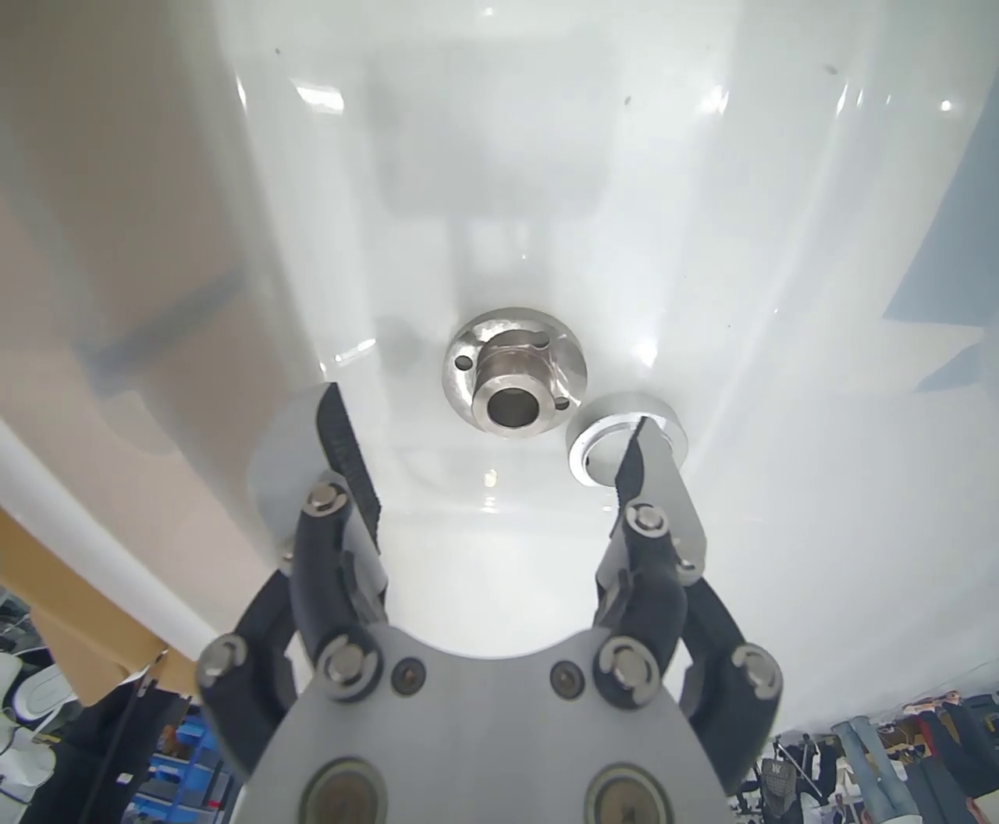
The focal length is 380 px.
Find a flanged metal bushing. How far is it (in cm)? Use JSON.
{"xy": [515, 367], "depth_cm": 12.8}
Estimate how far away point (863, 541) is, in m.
0.210
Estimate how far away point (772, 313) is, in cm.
12.9
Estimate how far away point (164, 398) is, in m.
0.091
